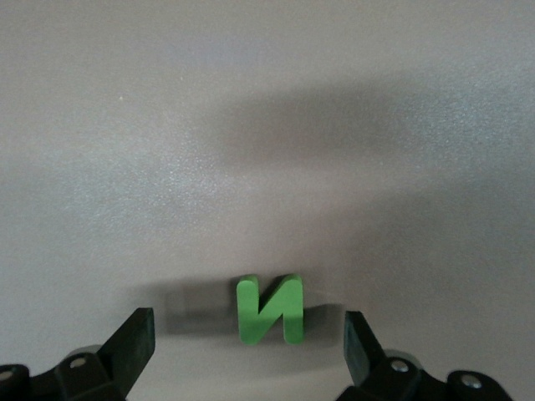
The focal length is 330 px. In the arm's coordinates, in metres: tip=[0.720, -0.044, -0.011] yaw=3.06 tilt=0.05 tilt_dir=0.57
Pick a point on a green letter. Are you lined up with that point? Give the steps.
Green letter: at (285, 302)
Spot straight below the gripper: (249, 326)
Offset right in the image ≈ 0.018 m
Offset up in the image ≈ 0.020 m
Image right, in the arm's axes = (cos(yaw), sin(yaw)) = (cos(3.06), sin(3.06)) = (-0.997, 0.082)
Image up, in the arm's axes = (-sin(yaw), cos(yaw)) = (-0.082, -0.997)
Move = offset right × image right + offset up × image up = 0.018 × (-0.997, 0.082) + 0.020 × (-0.082, -0.997) = (-0.020, -0.018) m
Target = tip + move = (0.720, -0.044) + (-0.020, -0.018) = (0.700, -0.062) m
Distance to move = √((-0.020)² + (-0.018)²) = 0.027 m
Lined up (within 0.02 m)? 0.027 ≥ 0.02, so no
